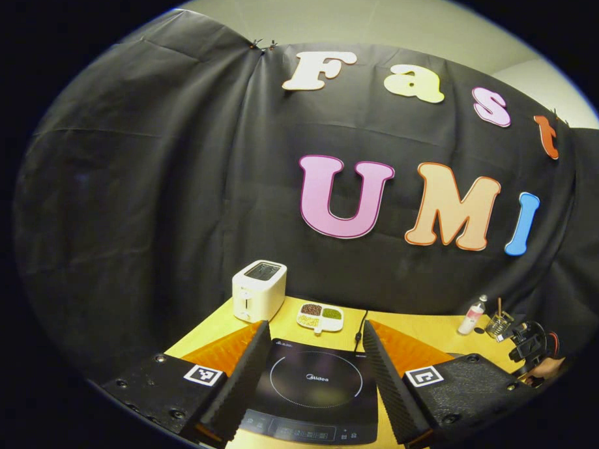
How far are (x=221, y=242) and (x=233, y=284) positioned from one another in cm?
33.1

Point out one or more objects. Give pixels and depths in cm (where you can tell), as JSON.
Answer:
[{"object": "yellow table", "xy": [422, 330], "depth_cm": 55.6}, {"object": "white toaster", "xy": [257, 289], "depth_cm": 53.2}, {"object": "induction cooktop", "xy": [313, 399]}]

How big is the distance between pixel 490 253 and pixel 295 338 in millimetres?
788

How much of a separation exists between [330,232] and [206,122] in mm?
678

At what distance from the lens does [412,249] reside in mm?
643

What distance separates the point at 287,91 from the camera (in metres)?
0.719

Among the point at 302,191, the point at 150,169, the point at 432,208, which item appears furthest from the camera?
the point at 302,191

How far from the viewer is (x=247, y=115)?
2.542 ft

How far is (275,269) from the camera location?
68.4cm

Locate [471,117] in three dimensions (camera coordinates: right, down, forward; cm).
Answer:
(64.1, -47.8, 48.5)

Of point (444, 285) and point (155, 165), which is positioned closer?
point (155, 165)

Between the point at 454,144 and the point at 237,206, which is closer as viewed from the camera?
the point at 454,144

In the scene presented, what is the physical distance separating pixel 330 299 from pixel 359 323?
0.171 meters

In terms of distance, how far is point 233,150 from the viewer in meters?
0.801

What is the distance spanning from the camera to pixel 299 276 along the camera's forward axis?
2.556ft

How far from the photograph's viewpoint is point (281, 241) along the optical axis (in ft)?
2.561

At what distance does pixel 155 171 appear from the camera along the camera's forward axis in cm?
53.6

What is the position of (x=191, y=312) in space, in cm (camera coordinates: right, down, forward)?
(-46.7, 41.6, 72.9)
